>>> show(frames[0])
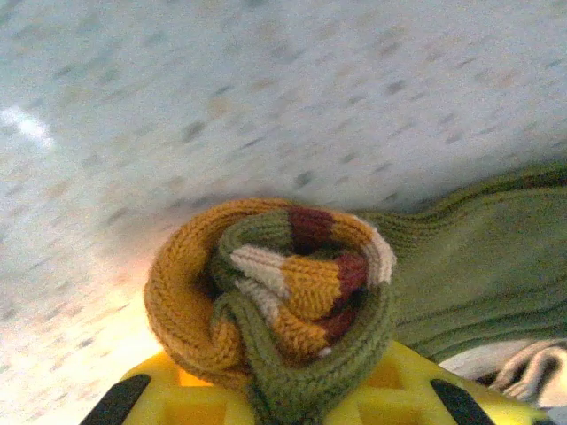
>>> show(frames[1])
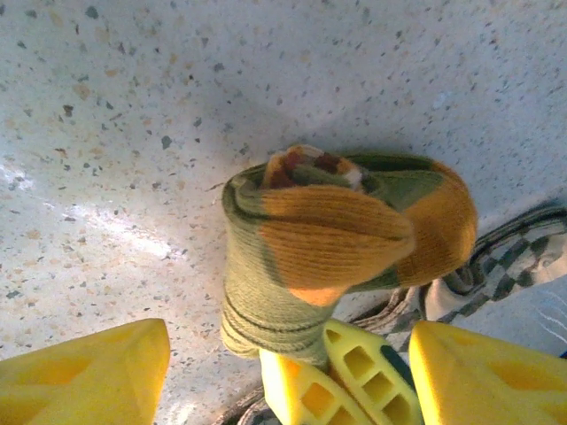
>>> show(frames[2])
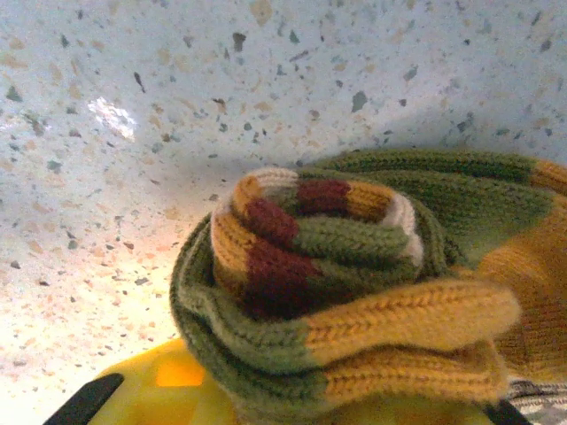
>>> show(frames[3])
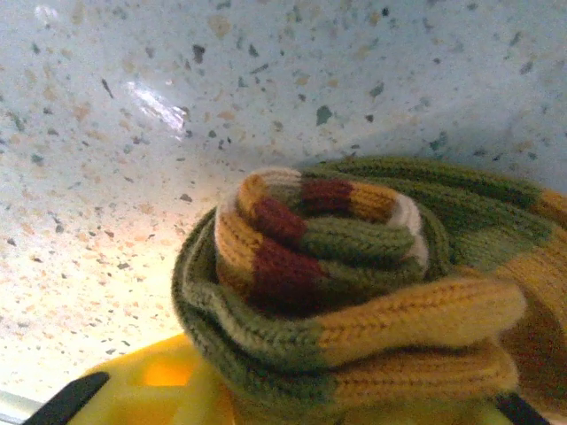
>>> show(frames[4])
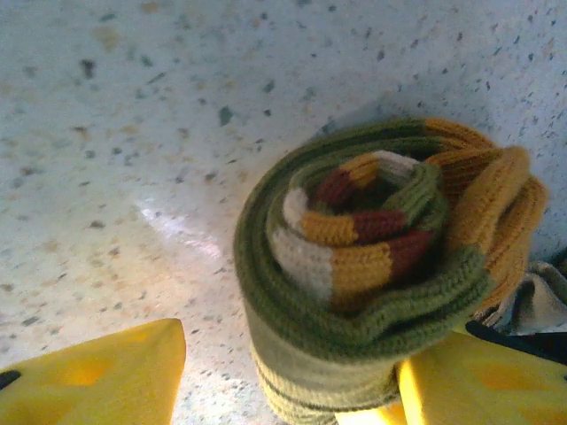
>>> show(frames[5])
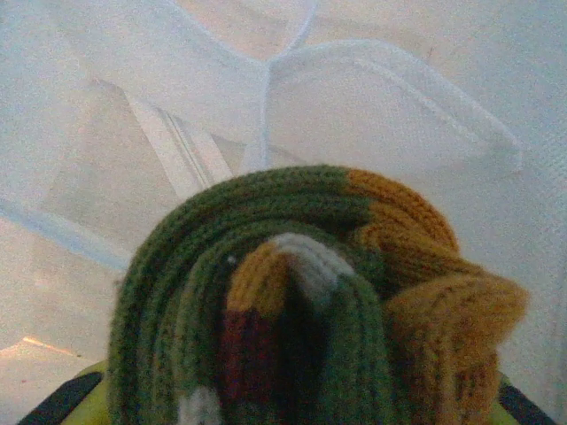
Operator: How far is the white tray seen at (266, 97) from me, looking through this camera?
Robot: 17.5 cm
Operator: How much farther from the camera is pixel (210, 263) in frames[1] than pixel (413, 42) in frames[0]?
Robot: 7.5 cm
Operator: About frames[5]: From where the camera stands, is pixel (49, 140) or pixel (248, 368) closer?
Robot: Pixel (248, 368)
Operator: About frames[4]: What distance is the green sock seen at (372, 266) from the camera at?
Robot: 6.4 cm
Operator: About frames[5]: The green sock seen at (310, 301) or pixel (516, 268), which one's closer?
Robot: The green sock seen at (310, 301)
